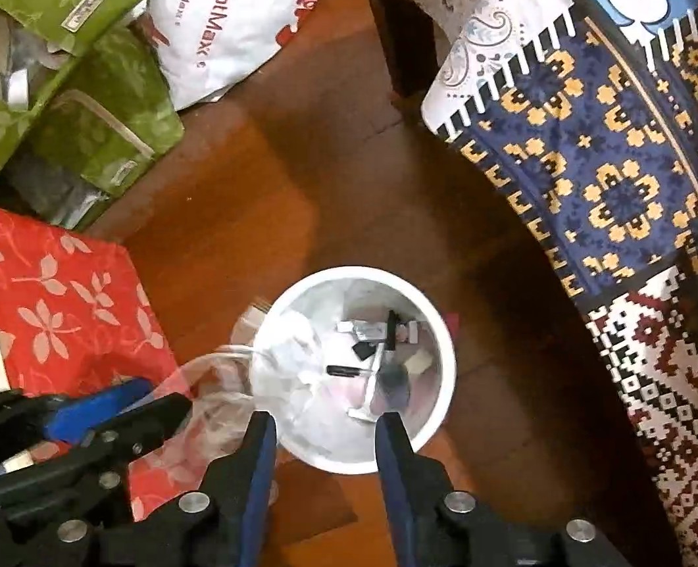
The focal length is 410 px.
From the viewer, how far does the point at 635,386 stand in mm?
191

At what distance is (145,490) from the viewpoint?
37.1 cm

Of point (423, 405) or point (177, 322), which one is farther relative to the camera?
point (177, 322)

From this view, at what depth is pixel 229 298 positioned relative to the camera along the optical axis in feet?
1.980

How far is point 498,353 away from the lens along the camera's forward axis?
50.2 centimetres

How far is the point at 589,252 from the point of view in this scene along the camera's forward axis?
0.187m

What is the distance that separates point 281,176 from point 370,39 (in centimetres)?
30.5

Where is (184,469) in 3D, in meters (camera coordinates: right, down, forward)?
(-0.210, 0.237, 0.451)

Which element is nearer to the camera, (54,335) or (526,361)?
(54,335)

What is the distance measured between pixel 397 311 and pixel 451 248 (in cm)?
12.8

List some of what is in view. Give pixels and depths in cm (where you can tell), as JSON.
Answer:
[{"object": "white HotMax bag", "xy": [227, 22], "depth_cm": 56.2}, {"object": "wrapper", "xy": [214, 410]}, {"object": "patterned cloth", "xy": [662, 154]}]

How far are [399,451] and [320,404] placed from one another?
401mm

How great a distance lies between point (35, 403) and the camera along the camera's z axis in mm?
132

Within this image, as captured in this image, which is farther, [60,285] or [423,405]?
[60,285]

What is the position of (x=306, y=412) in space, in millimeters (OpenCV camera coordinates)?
(-46, 143, 435)

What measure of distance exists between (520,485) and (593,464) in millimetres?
111

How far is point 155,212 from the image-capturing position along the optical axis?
66.7 cm

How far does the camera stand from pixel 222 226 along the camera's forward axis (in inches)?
24.71
